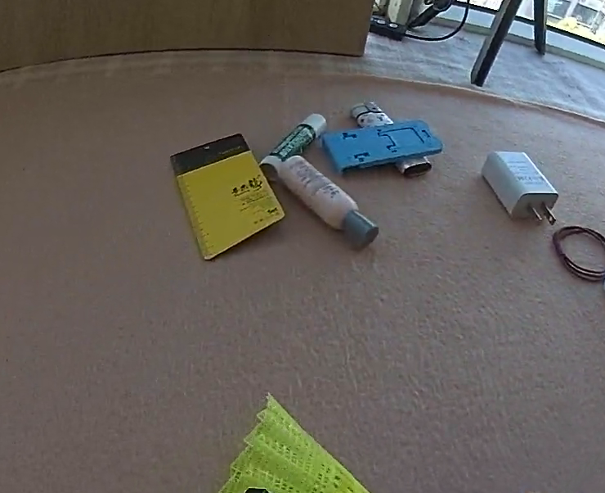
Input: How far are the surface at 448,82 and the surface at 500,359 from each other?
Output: around 31.0 centimeters
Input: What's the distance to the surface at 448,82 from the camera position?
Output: around 45.7 centimeters
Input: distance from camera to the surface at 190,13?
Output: around 42.9 centimeters
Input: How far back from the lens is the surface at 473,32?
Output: around 57.8 centimeters
